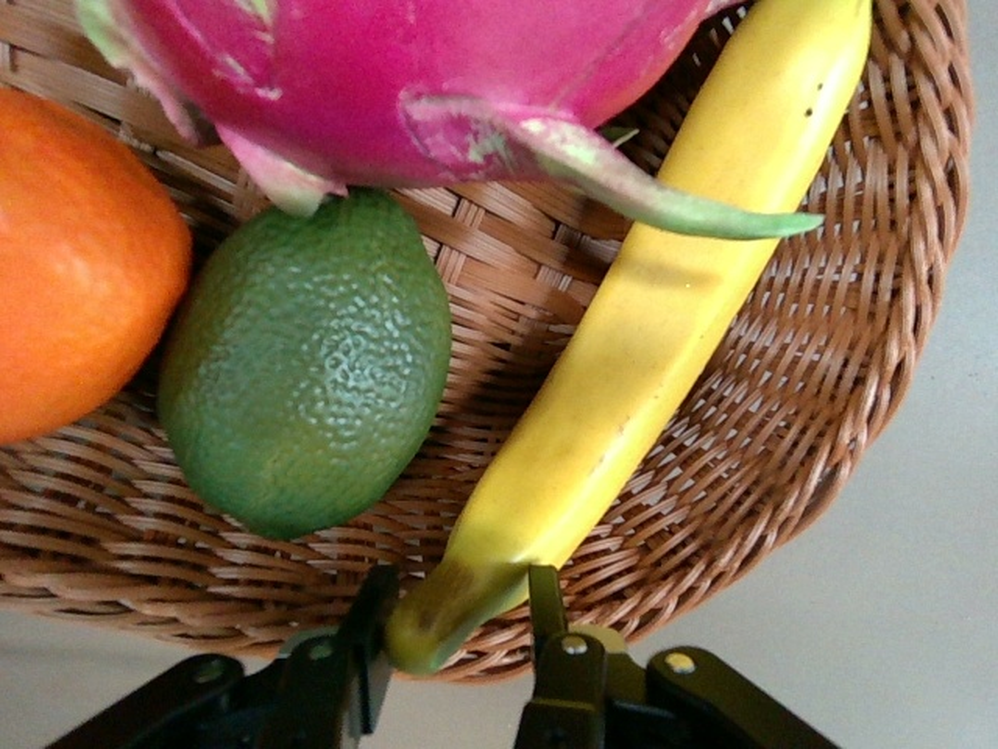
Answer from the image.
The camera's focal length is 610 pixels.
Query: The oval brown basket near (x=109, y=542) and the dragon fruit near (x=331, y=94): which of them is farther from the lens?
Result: the oval brown basket
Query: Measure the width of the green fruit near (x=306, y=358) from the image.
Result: 6.9 centimetres
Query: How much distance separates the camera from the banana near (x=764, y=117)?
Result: 14.3 centimetres
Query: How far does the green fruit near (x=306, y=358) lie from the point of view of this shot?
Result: 12.7 centimetres
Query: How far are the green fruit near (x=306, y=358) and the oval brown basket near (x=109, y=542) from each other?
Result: 7.2 centimetres
